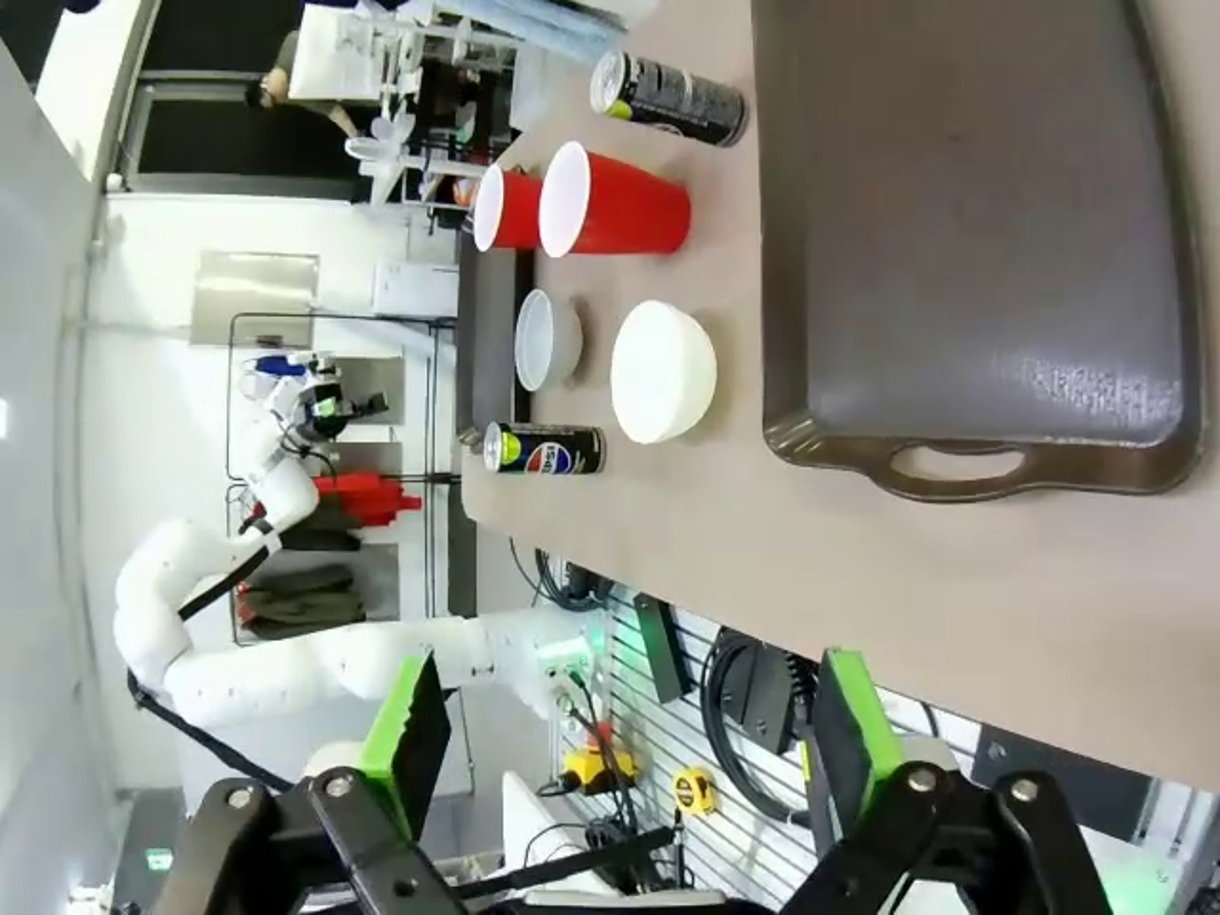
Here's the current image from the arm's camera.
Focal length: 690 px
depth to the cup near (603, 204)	512mm
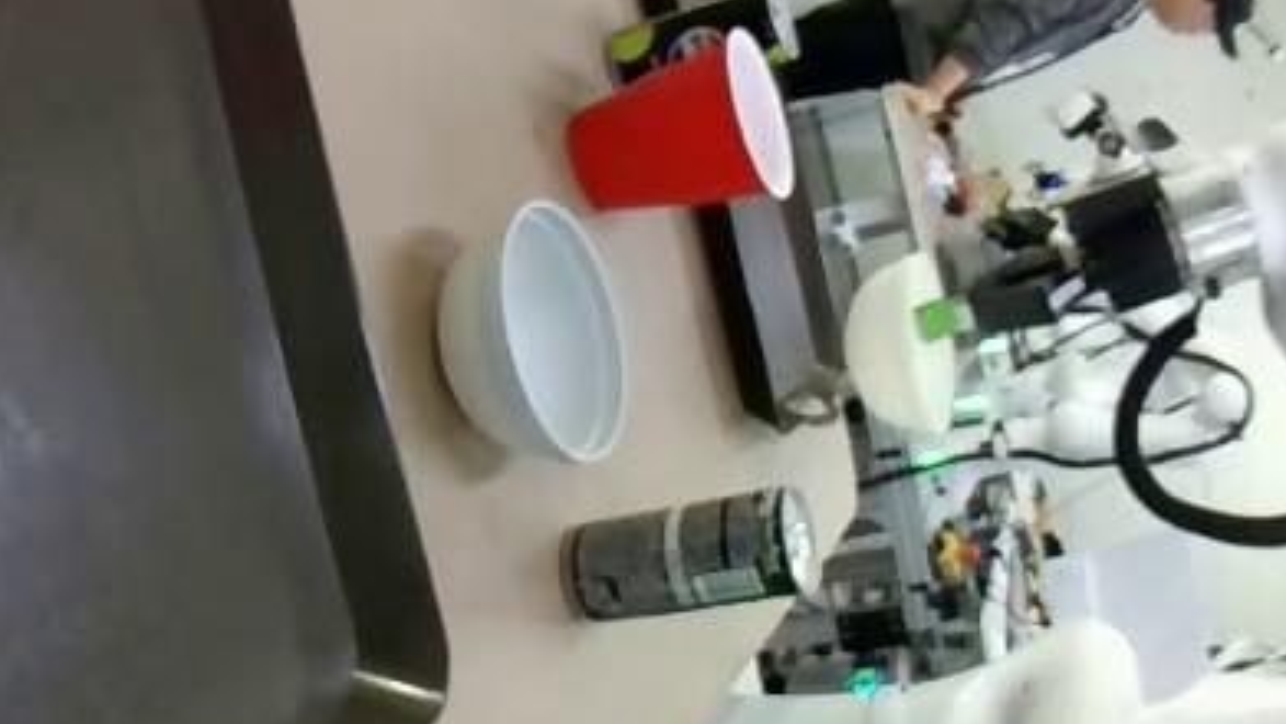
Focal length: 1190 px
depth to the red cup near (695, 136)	580mm
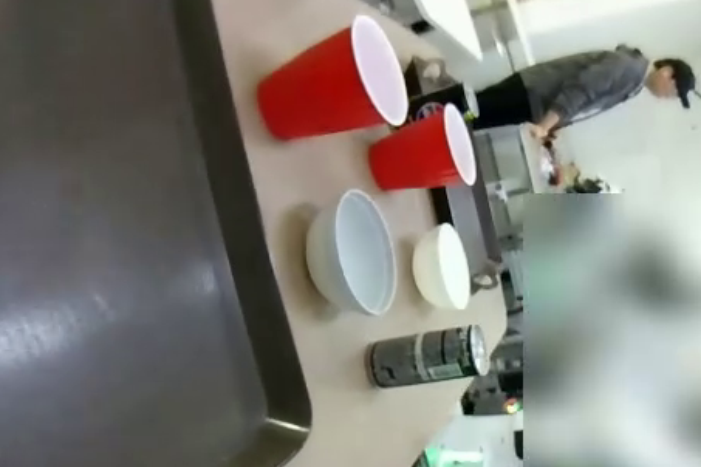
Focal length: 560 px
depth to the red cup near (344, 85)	408mm
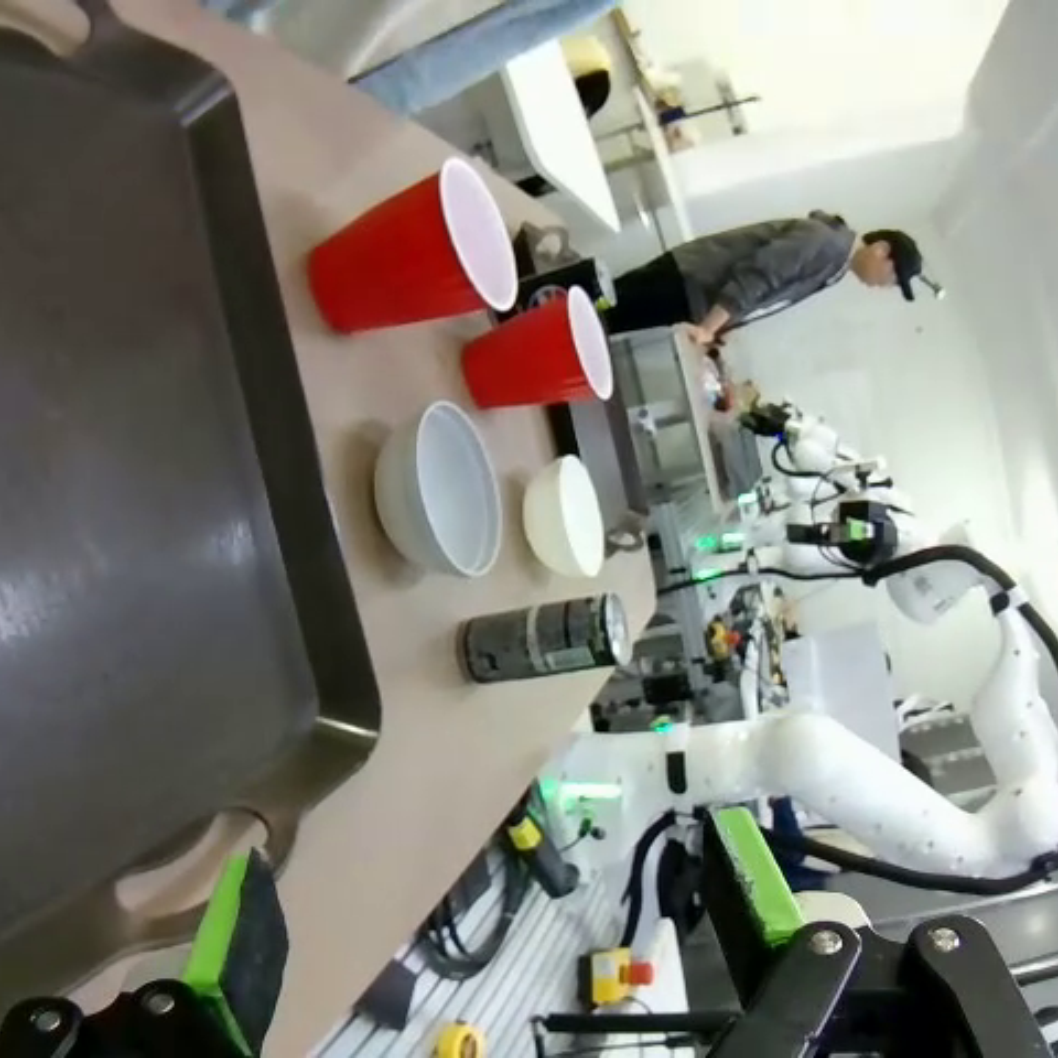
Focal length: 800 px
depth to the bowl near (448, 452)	517mm
